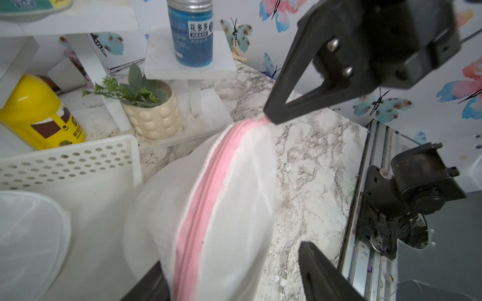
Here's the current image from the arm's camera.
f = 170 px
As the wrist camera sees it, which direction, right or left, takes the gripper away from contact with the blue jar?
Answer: right
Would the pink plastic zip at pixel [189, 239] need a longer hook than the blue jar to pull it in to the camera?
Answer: no
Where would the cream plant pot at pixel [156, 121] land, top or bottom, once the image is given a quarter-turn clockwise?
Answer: top
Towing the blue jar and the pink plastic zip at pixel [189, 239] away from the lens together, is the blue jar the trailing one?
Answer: no
